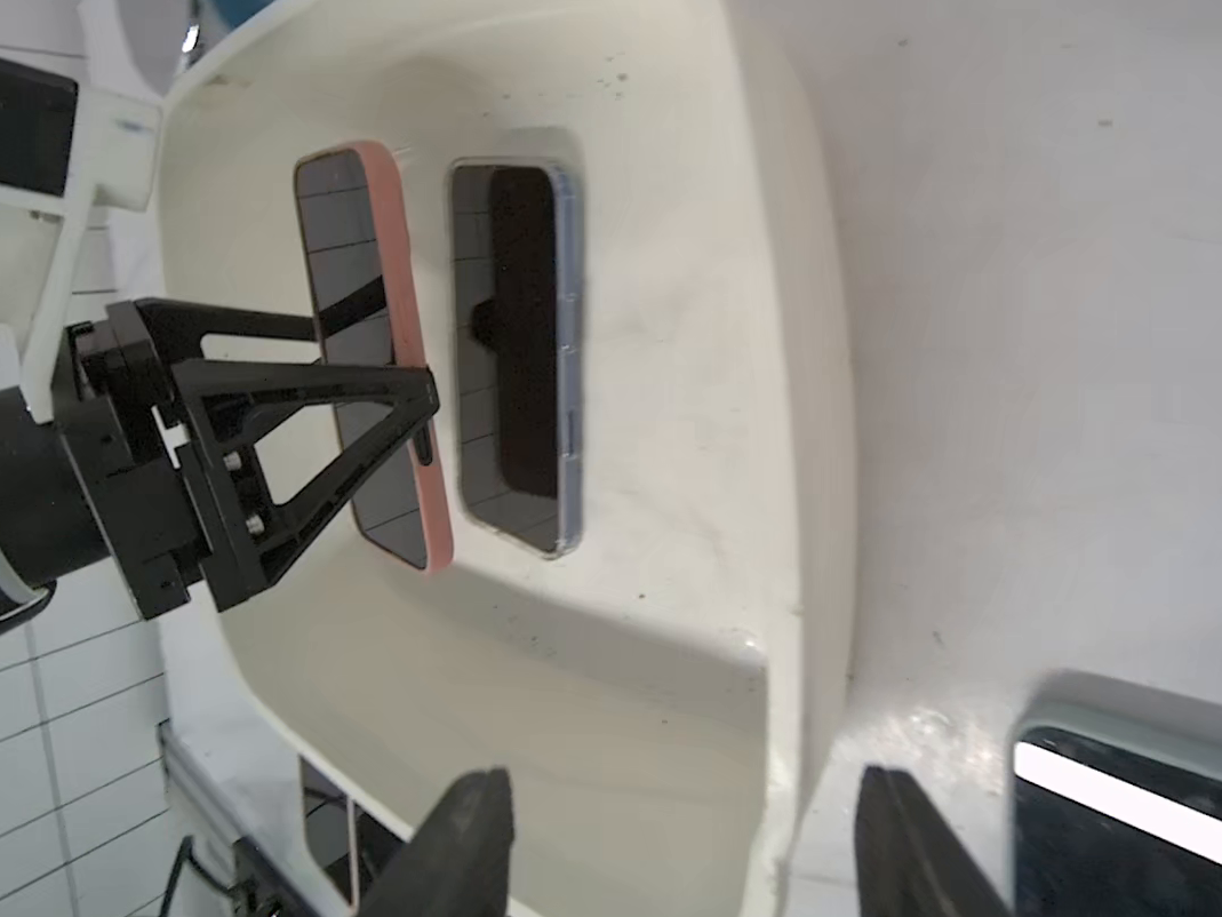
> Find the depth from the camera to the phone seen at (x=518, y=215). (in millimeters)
~300 millimeters
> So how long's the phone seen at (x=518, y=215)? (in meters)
~0.145 meters
